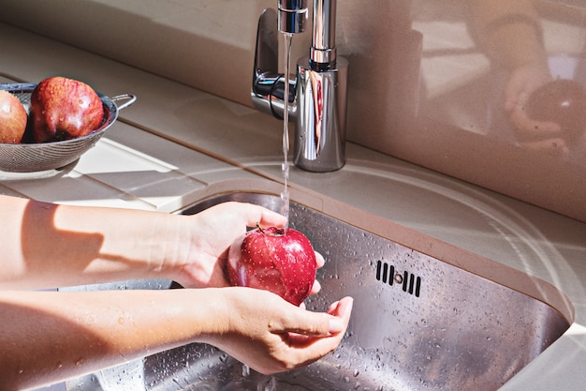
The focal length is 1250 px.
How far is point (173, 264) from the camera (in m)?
1.12
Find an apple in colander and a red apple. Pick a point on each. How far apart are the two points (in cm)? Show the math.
Apple in colander: at (64, 110), depth ~ 122.0 cm
Red apple: at (273, 263), depth ~ 107.7 cm
Gap in the image plane ~ 25.1 cm
Depth gap = 122.0 - 107.7 = 14.3 cm
Distance = sqrt(gap in the image plane**2 + depth gap**2) = sqrt(25.1**2 + 14.3**2) = 28.9 cm
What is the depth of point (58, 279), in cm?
107.9
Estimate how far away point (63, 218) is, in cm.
108.9
